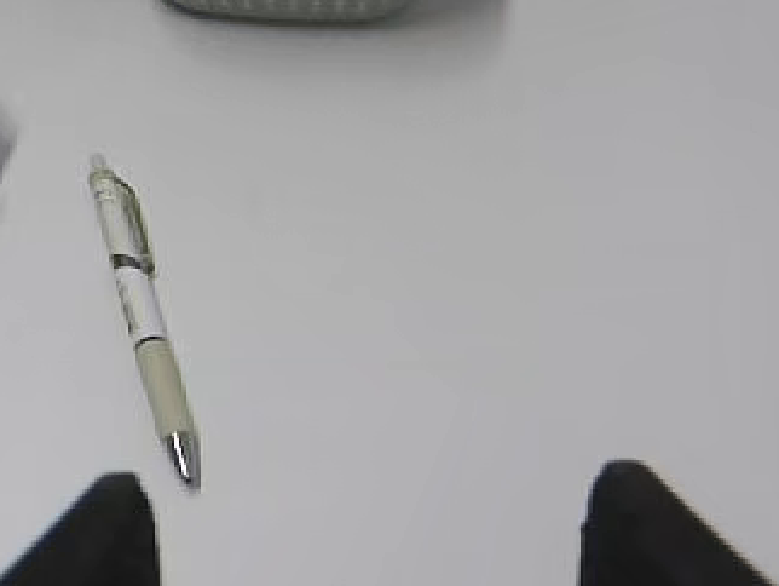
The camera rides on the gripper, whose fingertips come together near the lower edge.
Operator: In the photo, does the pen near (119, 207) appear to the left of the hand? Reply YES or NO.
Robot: YES
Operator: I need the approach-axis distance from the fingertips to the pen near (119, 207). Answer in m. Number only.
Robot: 0.316
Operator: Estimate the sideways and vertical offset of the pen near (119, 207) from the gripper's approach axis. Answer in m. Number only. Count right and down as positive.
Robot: [-0.089, 0.071]
